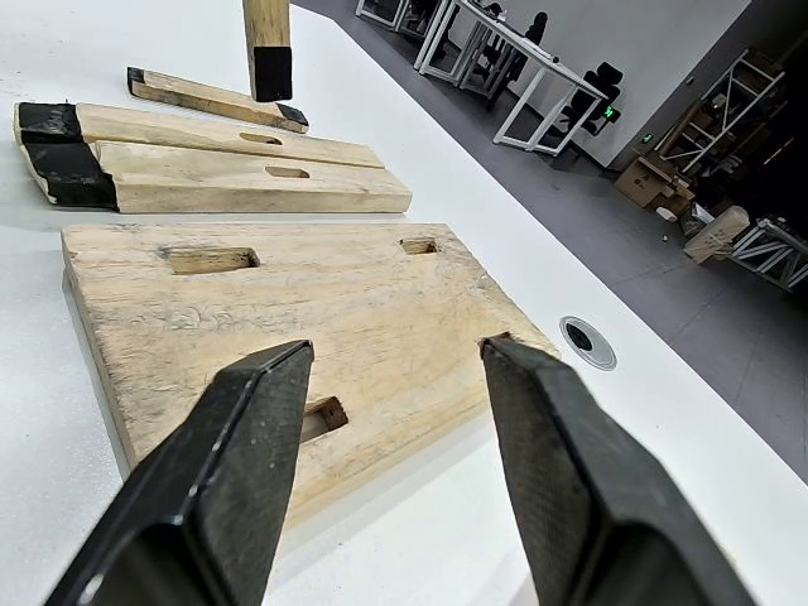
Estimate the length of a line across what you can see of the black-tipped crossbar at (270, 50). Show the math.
True span ~ 2.5 cm
Opposite edges: (247, 52), (290, 50)
Apparent span = sqrt((290 - 247)**2 + (52 - 50)**2) = 43 px
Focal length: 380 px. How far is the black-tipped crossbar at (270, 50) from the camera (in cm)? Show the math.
Depth = focal length * true span / apparent span = 380 * 2.5 / 43 = 22.1 cm
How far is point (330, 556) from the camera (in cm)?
14.8
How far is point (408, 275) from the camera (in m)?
0.241
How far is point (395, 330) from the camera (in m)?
0.203
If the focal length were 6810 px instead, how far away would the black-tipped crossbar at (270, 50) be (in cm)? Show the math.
Depth = focal length * true span / apparent span = 6810 * 2.5 / 43 = 395.9 cm
